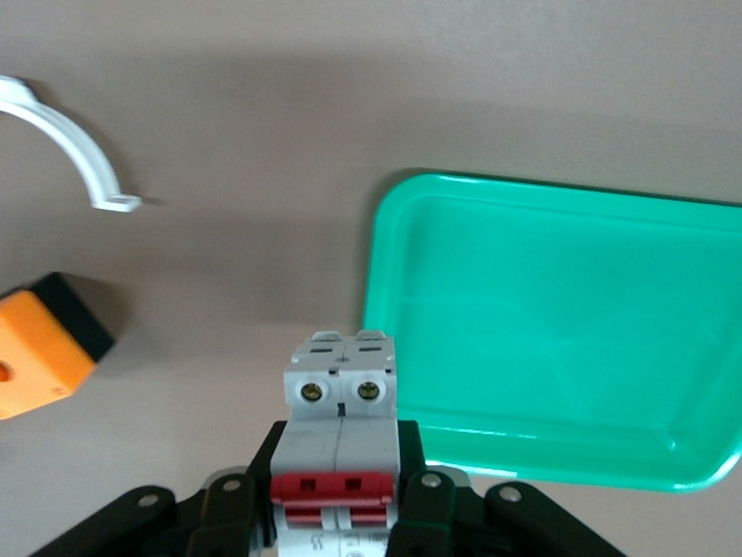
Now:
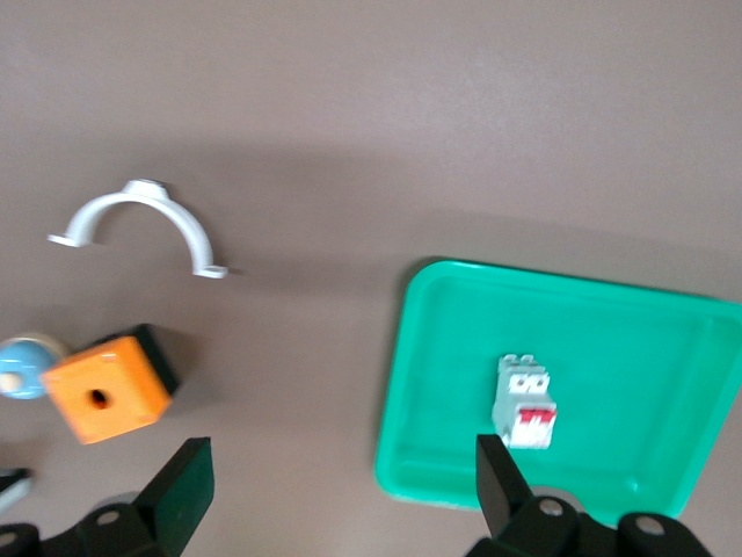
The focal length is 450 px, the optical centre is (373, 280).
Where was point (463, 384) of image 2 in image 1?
[458, 333]
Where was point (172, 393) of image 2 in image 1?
[99, 356]
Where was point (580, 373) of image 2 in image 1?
[610, 315]
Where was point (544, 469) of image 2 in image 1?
[559, 426]
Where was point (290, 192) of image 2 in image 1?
[206, 84]
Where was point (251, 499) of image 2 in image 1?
[219, 462]
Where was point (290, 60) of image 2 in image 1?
out of view
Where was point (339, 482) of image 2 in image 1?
hidden
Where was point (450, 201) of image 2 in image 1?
[432, 86]
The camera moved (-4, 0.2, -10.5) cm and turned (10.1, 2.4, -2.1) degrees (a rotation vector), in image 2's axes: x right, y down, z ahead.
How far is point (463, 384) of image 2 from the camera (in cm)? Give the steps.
Match in image 1: (458, 333)
Lens distortion: small
Corrected for the turn = (458, 333) rotated by (-10.1, -2.4, 2.1) degrees = (438, 418)
Disparity in y = 418 - 384 = 34 px
Pixels from centre = 418 - 280 = 138 px
Depth = (focal length · move down - pixels from centre · move ahead) / disparity = (450 · 0.2 - 138 · (-10.5)) / 34 = (90 - (-1449)) / 34 = 1539 / 34 = 45.3 cm
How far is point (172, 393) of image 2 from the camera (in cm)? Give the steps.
Match in image 1: (99, 356)
Lens distortion: small
Corrected for the turn = (99, 356) rotated by (-10.1, -2.4, 2.1) degrees = (55, 433)
Disparity in x = 55 - 172 = -117 px
Pixels from centre = 55 - 373 = -318 px
Depth = (focal length · move right - pixels from centre · move ahead) / disparity = (450 · (-4) - (-318) · (-10.5)) / (-117) = (-1800 - 3339) / (-117) = -5139 / (-117) = 43.9 cm
